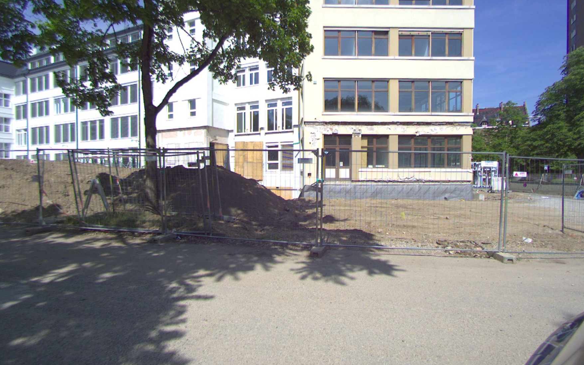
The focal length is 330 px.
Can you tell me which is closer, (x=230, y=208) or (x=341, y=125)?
(x=230, y=208)

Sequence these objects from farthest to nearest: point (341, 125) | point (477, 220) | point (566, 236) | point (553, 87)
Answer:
point (553, 87) → point (341, 125) → point (477, 220) → point (566, 236)

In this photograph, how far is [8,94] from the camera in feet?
179

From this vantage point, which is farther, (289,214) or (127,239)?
(289,214)

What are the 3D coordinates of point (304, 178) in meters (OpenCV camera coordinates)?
(0.96, -0.26, 25.50)

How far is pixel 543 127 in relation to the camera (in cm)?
3376

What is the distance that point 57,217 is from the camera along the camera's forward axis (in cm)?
967

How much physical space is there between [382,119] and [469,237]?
18043 millimetres

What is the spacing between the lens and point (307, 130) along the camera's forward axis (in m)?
25.4

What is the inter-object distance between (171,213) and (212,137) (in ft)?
81.0

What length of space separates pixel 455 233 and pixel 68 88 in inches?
519

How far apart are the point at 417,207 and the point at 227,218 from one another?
33.0ft

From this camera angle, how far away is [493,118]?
136ft

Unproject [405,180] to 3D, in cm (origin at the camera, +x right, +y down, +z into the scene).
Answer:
(881, -15, 2581)

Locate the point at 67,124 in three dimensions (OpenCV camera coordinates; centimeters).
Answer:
(-3317, -829, 4847)

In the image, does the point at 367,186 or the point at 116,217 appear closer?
the point at 116,217

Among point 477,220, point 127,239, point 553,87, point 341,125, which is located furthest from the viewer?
point 553,87

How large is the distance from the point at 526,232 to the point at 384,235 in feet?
12.4

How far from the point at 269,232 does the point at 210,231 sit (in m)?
1.61

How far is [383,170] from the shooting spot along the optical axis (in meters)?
25.7

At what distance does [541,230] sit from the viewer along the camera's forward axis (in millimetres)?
9466

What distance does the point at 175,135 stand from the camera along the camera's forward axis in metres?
34.2

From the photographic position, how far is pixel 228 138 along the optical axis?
35.3 metres
